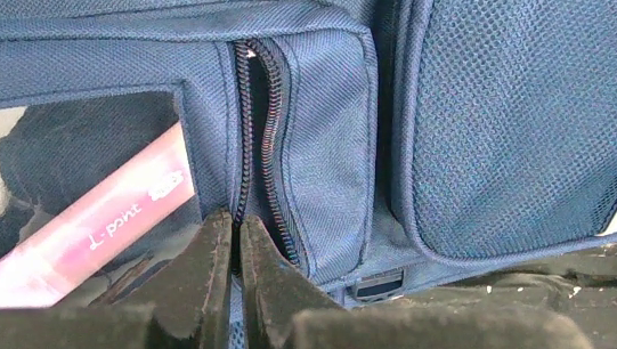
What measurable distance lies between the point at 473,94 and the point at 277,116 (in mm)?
65

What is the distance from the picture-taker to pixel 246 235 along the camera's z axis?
0.394 feet

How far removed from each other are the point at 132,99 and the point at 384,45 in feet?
0.28

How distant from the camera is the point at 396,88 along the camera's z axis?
6.66 inches

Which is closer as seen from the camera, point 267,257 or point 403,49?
point 267,257

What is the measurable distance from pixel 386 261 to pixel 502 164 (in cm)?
6.6

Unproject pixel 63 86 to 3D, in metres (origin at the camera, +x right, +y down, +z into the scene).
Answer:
(-0.069, -0.025, 0.130)

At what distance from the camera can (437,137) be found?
0.17 metres

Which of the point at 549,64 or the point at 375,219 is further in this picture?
the point at 375,219

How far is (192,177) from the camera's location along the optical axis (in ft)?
0.51

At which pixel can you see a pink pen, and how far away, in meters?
[76,229], 0.148 meters

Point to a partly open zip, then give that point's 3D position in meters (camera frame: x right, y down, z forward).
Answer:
(261, 148), at (-0.016, -0.009, 0.166)

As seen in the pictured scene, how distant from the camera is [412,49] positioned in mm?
160

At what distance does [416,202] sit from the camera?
0.18m

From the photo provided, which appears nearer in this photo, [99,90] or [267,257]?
[267,257]

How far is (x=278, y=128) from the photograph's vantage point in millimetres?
160

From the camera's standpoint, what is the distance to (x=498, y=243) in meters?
0.20

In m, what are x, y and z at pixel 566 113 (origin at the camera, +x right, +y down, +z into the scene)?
(0.087, -0.021, 0.179)

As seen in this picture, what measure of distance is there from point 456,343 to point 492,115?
15.2 cm
